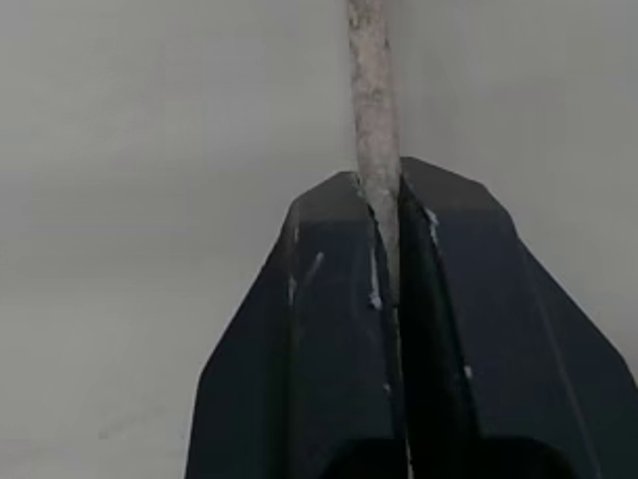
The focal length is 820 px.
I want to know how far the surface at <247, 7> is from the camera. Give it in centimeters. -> 11.6cm
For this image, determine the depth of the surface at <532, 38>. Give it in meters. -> 0.113m
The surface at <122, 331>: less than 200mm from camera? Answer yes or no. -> Yes
